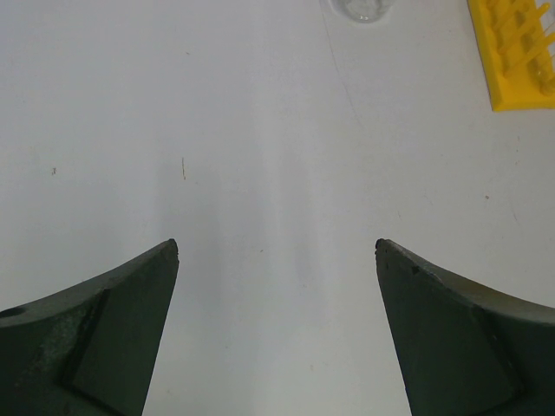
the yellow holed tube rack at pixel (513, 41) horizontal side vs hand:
Right.
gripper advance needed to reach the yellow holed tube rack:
319 mm.
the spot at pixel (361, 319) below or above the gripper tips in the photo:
Below.
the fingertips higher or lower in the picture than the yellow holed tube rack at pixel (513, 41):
Lower.
